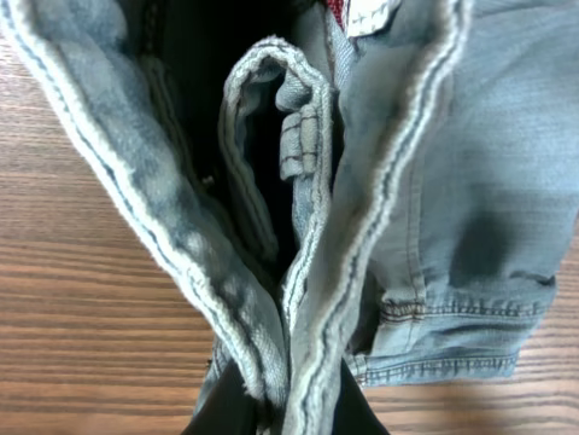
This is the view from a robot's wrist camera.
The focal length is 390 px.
### What is the depth value of the spot at column 251, row 348 in centimetres?
Approx. 7.9 cm

### Who's farther from the camera here, the spot at column 382, row 413 or the spot at column 34, row 371?
The spot at column 382, row 413

### What distance is the spot at column 469, row 129 from the camera at in centimetres?
Approx. 23.4 cm

### How far is the spot at column 508, row 186 from where the picture was taken in centimetres?
Approx. 24.2 cm

### Compute the depth of the spot at column 91, row 279 in camera coordinates. Give it in centimetres.
Approx. 23.1 cm

